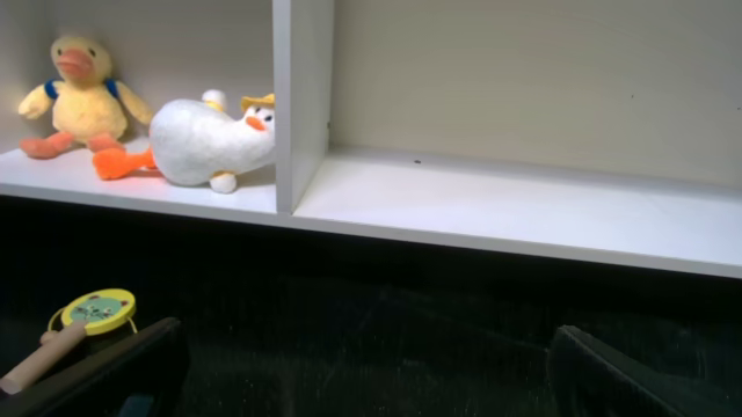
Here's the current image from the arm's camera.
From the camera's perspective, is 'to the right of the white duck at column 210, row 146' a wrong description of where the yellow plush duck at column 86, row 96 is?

yes

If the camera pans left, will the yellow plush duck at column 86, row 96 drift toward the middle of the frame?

yes

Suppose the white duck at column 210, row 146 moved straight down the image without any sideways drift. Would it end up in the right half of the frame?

no

